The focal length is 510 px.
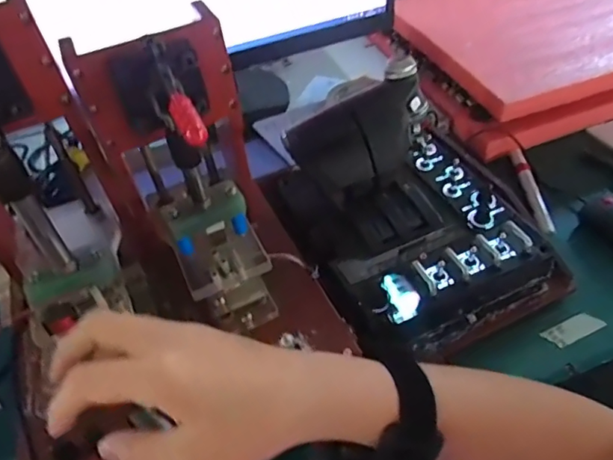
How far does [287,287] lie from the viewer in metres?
0.43

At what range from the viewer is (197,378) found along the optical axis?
9.70 inches

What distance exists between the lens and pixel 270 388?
0.845ft

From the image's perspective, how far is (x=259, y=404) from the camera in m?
0.25

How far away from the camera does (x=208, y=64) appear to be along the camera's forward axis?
369 mm

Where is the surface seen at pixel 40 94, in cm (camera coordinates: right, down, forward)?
(-17.2, -8.7, 33.1)

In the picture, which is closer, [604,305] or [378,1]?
[604,305]

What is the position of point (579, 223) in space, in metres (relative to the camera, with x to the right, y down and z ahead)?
(0.290, -0.007, 0.542)

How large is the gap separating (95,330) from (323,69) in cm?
60.4

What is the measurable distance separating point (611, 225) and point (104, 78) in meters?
0.49

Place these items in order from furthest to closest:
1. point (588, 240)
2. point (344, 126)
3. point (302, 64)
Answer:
point (302, 64), point (588, 240), point (344, 126)

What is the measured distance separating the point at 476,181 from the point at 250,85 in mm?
380

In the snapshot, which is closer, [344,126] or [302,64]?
[344,126]

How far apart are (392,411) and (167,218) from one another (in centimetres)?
22.2

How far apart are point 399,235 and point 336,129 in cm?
11.6

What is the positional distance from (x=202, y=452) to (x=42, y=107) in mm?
241

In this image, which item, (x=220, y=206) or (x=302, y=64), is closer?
(x=220, y=206)

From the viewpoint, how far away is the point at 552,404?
320 millimetres

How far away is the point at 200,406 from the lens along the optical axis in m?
0.24

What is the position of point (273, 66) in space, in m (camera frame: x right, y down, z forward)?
(-0.051, -0.251, 0.789)

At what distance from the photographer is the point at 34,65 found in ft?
1.05

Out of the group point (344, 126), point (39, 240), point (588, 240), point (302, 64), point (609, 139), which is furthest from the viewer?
point (302, 64)

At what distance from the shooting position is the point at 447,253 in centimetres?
44.2
